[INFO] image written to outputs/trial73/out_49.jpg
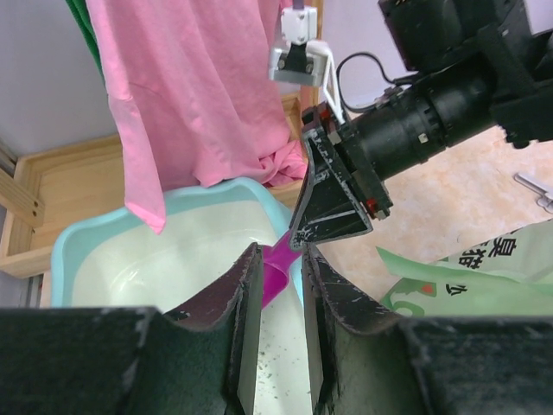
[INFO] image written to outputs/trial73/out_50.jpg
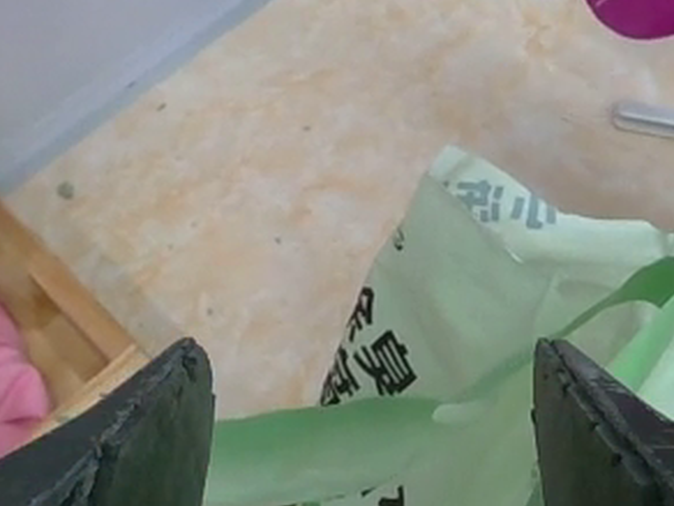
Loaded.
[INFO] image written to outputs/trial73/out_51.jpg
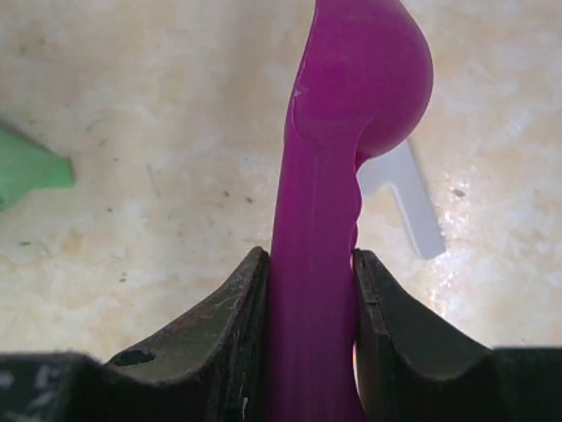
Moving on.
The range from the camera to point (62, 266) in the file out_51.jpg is 38.0 cm.
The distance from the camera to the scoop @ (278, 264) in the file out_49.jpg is 33.8 cm.
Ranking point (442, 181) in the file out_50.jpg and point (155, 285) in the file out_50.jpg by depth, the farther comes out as point (155, 285) in the file out_50.jpg.
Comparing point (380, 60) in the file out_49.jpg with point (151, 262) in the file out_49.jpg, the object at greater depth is point (380, 60) in the file out_49.jpg.
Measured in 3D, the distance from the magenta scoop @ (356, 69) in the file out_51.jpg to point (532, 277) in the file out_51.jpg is 23.2 cm.
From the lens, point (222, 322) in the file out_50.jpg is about 53.5 cm away.
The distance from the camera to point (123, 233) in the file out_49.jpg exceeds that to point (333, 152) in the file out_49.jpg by 24.2 cm.
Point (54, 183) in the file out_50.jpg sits 60.5 cm from the camera.
